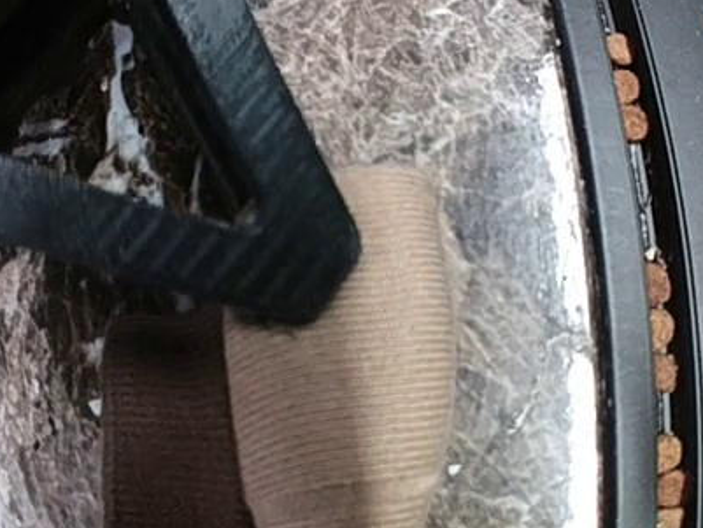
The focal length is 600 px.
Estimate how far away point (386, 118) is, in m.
0.12
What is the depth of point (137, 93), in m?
0.13
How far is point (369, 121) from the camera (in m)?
0.12
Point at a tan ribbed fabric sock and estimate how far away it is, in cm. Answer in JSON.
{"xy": [344, 397], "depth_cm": 8.1}
